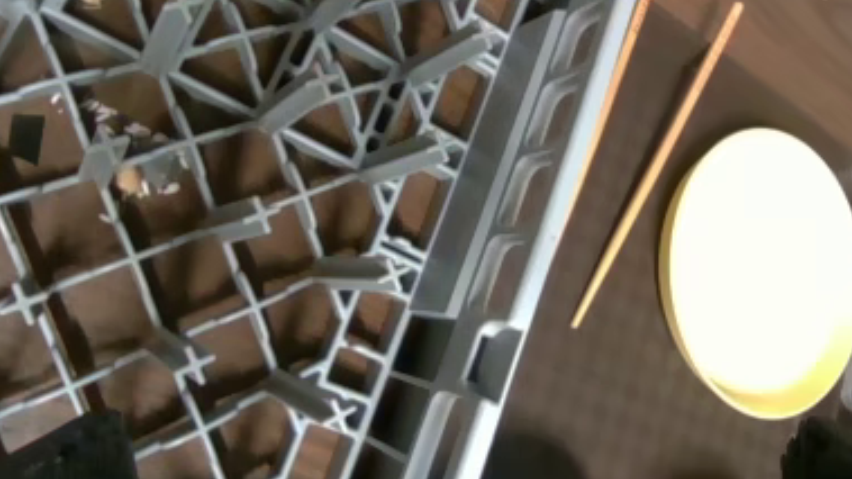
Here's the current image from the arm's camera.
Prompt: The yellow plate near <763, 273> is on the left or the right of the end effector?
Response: right

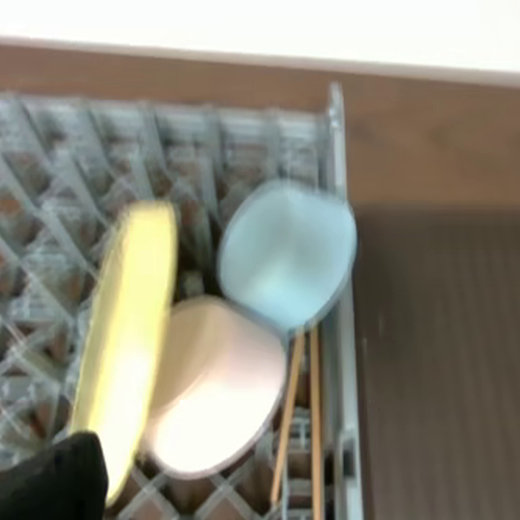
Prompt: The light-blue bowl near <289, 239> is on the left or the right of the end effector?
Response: left

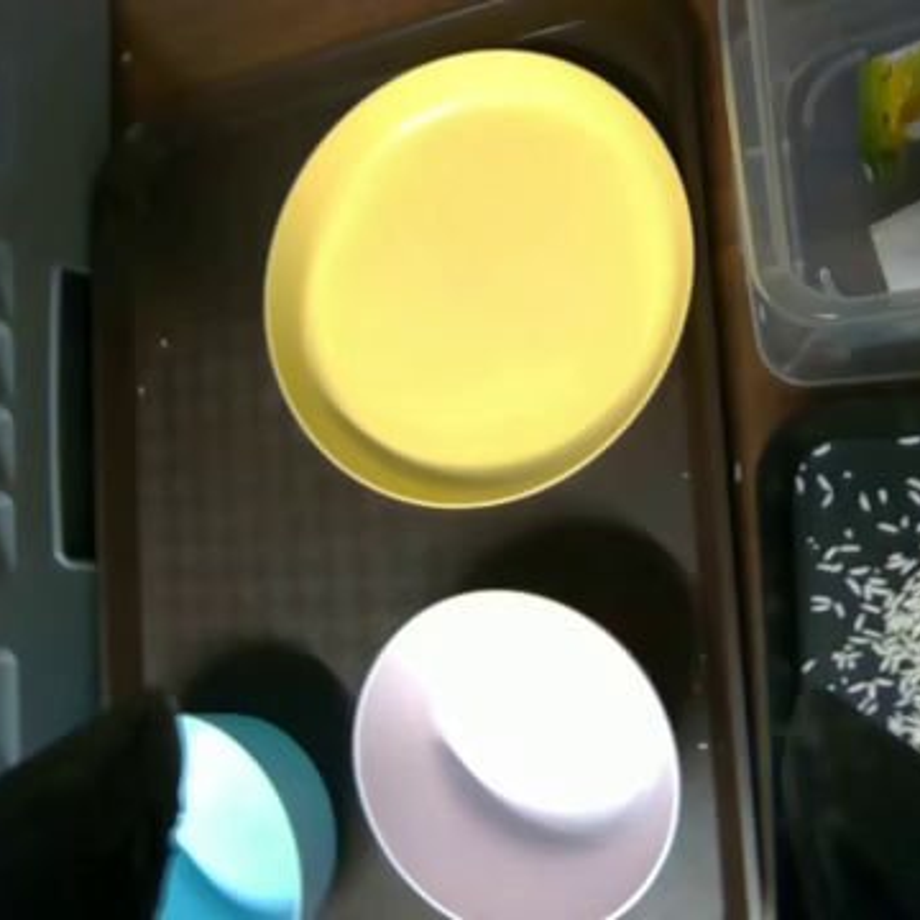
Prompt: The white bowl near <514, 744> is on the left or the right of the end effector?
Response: right

